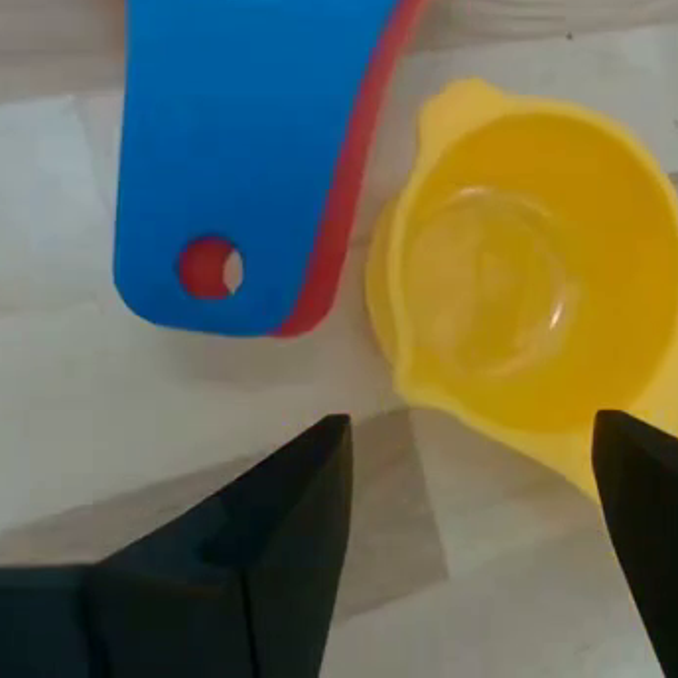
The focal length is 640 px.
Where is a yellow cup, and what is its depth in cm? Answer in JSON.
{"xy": [537, 306], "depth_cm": 16.6}
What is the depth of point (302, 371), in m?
0.152
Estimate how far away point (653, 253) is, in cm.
14.9
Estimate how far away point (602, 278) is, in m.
0.159
